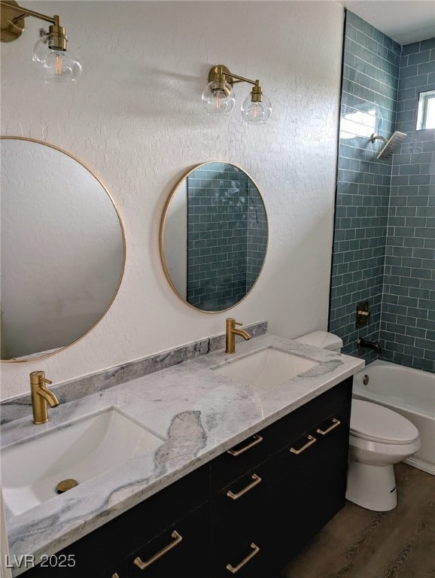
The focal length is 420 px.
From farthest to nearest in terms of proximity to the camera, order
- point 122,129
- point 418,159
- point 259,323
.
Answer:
1. point 418,159
2. point 259,323
3. point 122,129

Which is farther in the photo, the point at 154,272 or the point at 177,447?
the point at 154,272

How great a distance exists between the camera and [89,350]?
157cm

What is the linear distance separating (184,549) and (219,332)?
1026mm

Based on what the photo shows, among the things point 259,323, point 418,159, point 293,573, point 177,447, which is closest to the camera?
point 177,447

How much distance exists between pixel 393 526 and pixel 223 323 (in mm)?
1393

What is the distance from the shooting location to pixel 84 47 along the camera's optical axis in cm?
141

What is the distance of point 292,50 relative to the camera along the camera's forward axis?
2236 mm

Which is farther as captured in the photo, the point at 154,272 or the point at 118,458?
the point at 154,272

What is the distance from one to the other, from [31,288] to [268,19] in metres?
1.73

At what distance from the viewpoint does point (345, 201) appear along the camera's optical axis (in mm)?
2873

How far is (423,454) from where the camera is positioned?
2688mm

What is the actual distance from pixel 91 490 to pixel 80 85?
1.26m

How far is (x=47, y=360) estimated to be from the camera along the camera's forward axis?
1446mm

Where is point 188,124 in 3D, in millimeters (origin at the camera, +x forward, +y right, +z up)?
(1778, -124, 702)

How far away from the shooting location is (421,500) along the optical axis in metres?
2.39

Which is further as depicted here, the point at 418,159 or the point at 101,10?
the point at 418,159

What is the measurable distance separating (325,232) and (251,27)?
1287 millimetres

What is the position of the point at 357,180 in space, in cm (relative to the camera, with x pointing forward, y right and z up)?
(296, 99, 77)

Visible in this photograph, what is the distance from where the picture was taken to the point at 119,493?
1.04 m

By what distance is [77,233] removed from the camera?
1.46 m

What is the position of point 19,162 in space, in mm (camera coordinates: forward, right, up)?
(1279, -609, 387)

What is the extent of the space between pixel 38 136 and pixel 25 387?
2.69 ft
